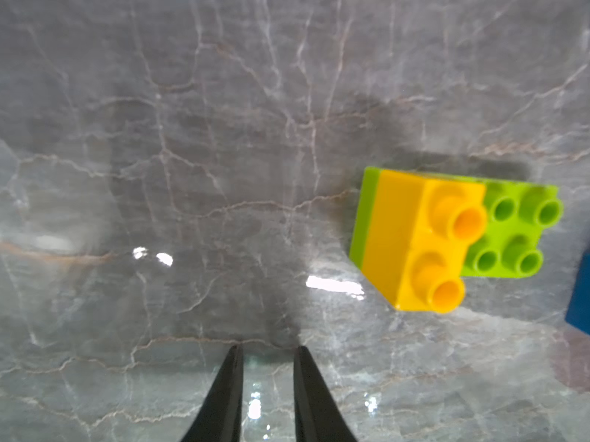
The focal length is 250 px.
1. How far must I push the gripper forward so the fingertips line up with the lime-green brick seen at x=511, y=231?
0.005 m forward.
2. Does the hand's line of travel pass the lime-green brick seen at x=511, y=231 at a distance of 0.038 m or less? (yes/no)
no
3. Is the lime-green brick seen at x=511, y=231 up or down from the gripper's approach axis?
Move up.
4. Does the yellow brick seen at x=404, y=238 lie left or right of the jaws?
Pretty sure it's right.
